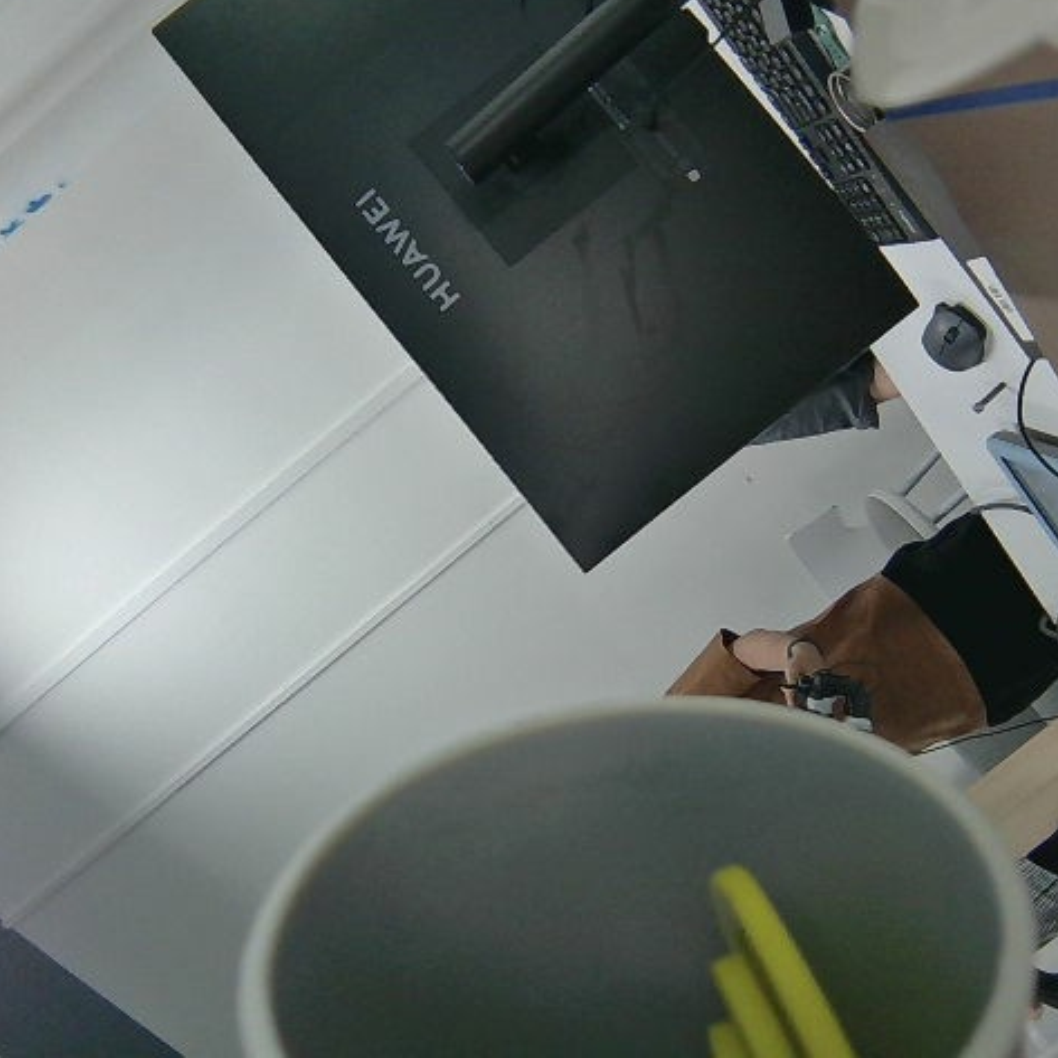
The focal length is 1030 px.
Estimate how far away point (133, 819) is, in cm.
276.8
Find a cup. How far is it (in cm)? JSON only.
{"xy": [511, 902], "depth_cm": 15.6}
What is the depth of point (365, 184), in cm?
76.6
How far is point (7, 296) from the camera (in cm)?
242.6
